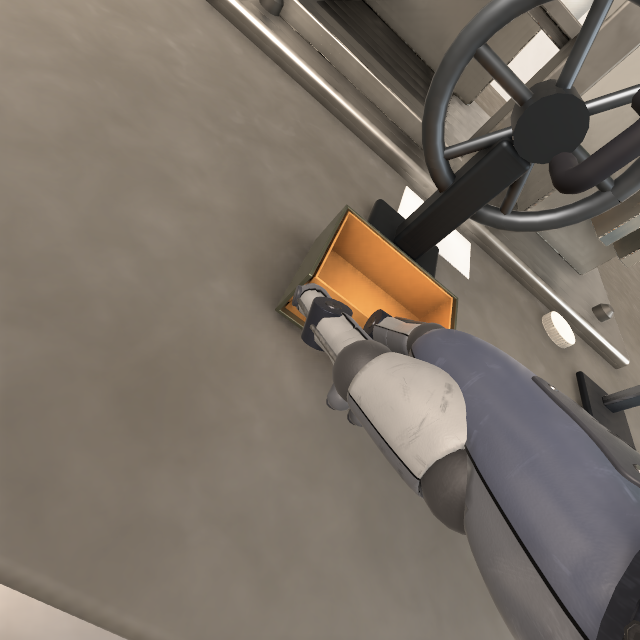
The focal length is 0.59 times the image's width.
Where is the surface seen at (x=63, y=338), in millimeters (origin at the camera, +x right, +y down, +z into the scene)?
(-135, 10, 204)

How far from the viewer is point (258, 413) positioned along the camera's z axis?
0.246 m

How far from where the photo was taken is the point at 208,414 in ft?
0.747

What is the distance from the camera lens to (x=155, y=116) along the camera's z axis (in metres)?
0.326

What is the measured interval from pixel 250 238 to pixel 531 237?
0.561m

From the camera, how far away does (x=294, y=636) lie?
19.7 centimetres

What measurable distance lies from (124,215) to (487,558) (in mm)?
275

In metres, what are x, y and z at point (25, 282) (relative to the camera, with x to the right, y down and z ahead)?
(-0.157, -0.020, 0.207)

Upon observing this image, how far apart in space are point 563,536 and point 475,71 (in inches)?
39.55

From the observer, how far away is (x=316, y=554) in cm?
22.3

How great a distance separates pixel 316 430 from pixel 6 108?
293 mm

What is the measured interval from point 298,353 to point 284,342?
0.013 metres

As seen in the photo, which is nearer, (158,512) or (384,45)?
(158,512)

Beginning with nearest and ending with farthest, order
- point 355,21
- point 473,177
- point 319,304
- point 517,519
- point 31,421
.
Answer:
point 517,519 → point 319,304 → point 31,421 → point 473,177 → point 355,21

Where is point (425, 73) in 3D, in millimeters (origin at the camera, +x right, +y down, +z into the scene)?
(224, -523, 820)

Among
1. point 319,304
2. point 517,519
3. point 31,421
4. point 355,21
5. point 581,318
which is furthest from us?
point 355,21

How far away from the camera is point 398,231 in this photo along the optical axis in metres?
0.416

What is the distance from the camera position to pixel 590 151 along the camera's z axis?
0.620 m

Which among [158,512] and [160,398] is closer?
[158,512]

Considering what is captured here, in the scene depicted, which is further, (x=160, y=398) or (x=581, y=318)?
(x=581, y=318)

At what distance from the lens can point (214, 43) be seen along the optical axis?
43.9cm

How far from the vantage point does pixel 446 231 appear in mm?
386

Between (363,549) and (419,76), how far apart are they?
2.788 ft
